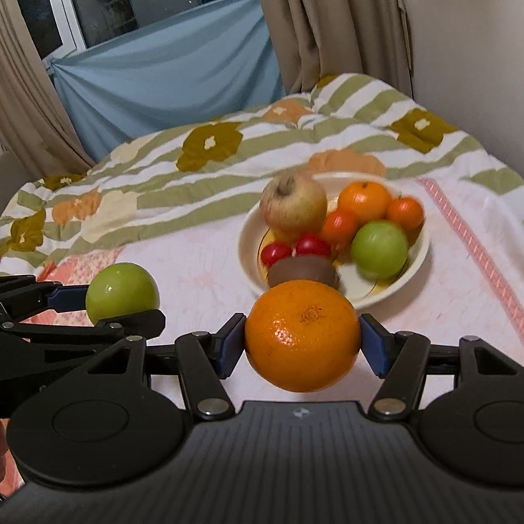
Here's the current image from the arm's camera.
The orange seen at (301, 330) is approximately 5.0 cm in width.
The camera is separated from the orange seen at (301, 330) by 11.7 cm.
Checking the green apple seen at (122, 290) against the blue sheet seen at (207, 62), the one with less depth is the green apple.
